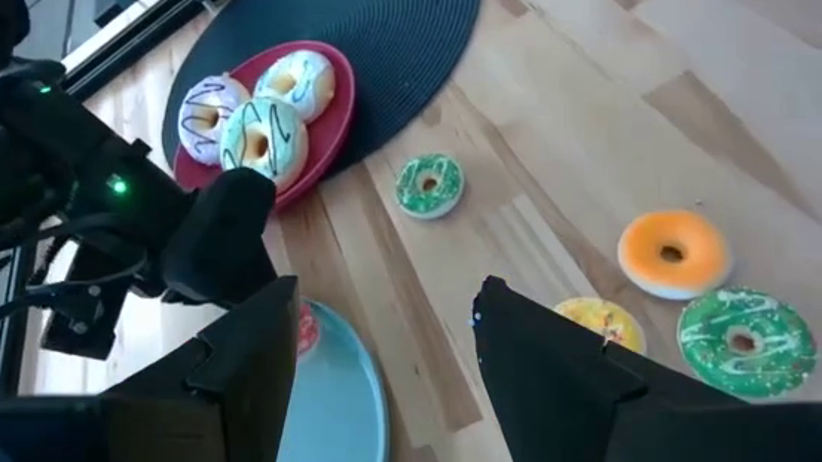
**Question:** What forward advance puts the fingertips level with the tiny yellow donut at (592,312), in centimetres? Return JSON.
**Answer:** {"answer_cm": 12.1}

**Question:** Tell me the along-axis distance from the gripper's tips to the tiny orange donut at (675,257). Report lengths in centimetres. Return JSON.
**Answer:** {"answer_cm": 13.0}

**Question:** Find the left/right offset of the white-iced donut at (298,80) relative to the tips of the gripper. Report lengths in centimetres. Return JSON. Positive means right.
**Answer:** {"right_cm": -5.8}

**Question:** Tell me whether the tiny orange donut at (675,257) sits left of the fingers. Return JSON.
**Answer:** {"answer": false}

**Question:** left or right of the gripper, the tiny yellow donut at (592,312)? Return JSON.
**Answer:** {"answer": "right"}

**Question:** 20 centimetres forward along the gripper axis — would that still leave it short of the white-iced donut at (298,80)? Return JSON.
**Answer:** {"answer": true}

